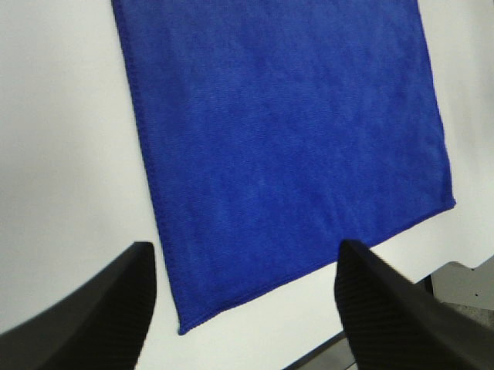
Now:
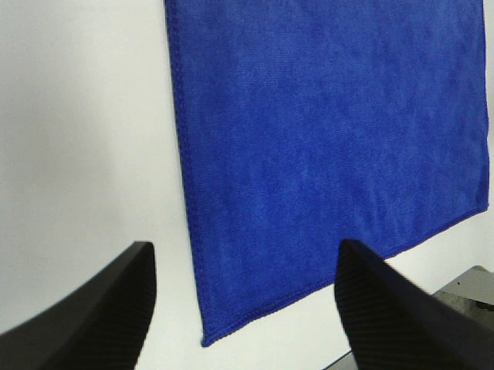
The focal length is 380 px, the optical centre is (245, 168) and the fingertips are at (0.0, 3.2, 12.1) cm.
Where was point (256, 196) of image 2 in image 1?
[218, 203]
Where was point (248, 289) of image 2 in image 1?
[218, 284]
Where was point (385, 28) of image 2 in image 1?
[324, 55]
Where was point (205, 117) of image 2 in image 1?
[165, 140]
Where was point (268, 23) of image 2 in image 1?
[215, 61]
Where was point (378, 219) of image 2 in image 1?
[339, 220]
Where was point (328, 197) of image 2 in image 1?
[286, 202]
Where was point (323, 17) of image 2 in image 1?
[264, 51]
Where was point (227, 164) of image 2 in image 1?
[188, 178]
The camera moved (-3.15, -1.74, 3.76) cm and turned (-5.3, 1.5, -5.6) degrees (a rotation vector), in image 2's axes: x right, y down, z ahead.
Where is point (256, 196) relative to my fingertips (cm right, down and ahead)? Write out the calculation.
Match in image 1: (218, 203)
Lens distortion: small
With the camera's turn undone = (218, 203) rotated by (5.3, -1.5, 5.6) degrees = (207, 165)
Parallax in x = 207 − 256 = -49 px
Pixels from centre = 207 − 245 = -38 px
Depth = (focal length × move right − pixels from centre × move ahead) ÷ parallax = (380 × (-3.15) − (-38) × 3.76) ÷ (-49) = (-1197 − (-142.88)) ÷ (-49) = -1054.12 ÷ (-49) = 21.5 cm
Right of the camera = (x − centre x) × depth ÷ focal length = (256 − 245) × 21.5 ÷ 380 = 0.6 cm
Down from the camera = (y − centre y) × depth ÷ focal length = (196 − 168) × 21.5 ÷ 380 = 1.6 cm
Offset = (right, down, depth) − fingertips = (0.6, 1.6, 21.5) − (0.0, 3.2, 12.1) = (0.6, -1.6, 9.4) cm
Would closing now pinch that exact spot? no
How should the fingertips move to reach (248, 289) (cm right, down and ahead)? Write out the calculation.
Match in image 1: (218, 284)
Lens distortion: small
With the camera's turn undone = (218, 284) rotated by (5.3, -1.5, 5.6) degrees = (199, 243)
Parallax in x = 199 − 248 = -49 px
Pixels from centre = 199 − 245 = -46 px
Depth = (focal length × move right − pixels from centre × move ahead) ÷ parallax = (380 × (-3.15) − (-46) × 3.76) ÷ (-49) = (-1197 − (-172.96)) ÷ (-49) = -1024.04 ÷ (-49) = 20.9 cm
Right of the camera = (x − centre x) × depth ÷ focal length = (248 − 245) × 20.9 ÷ 380 = 0.2 cm
Down from the camera = (y − centre y) × depth ÷ focal length = (289 − 168) × 20.9 ÷ 380 = 6.7 cm
Offset = (right, down, depth) − fingertips = (0.2, 6.7, 20.9) − (0.0, 3.2, 12.1) = (0.2, 3.5, 8.8) cm
Would closing now pinch that exact spot? no
